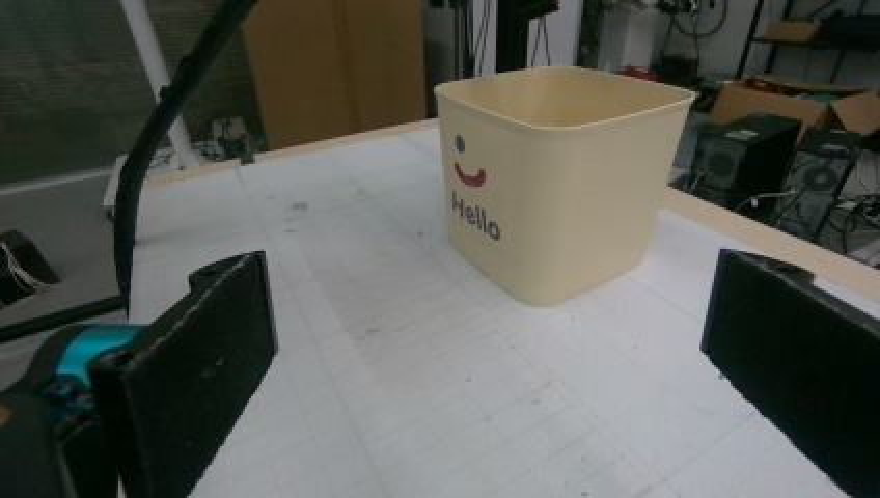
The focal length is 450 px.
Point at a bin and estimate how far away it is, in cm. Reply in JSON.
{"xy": [561, 135], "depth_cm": 27.3}
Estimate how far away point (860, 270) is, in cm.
39.7
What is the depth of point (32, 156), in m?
2.09
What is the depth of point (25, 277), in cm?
137.0
